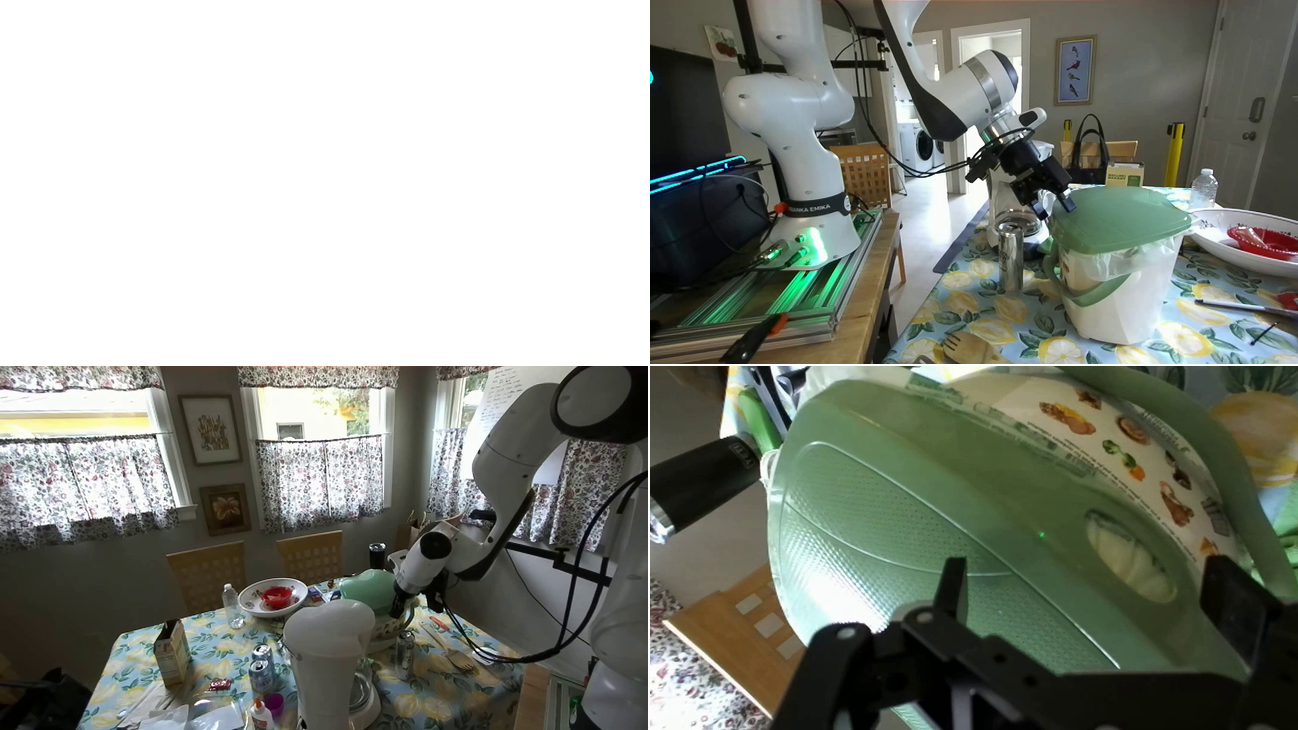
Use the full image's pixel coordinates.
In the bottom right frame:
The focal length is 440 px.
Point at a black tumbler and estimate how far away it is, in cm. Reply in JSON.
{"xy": [697, 483], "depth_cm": 59.2}
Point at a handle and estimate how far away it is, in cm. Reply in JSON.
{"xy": [1140, 388], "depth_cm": 22.9}
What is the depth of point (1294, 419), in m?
0.266
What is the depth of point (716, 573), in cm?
135.5
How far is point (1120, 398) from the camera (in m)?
0.238
